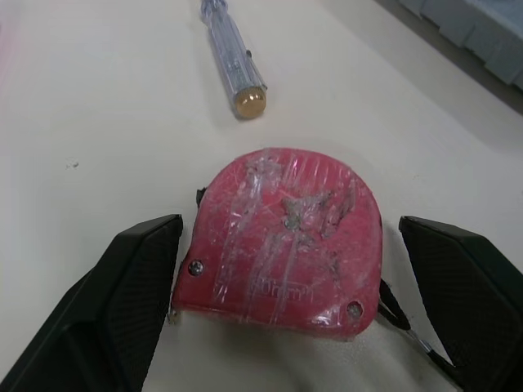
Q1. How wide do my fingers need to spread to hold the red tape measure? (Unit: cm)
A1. 5.0cm

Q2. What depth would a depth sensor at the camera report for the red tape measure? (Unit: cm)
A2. 8.5cm

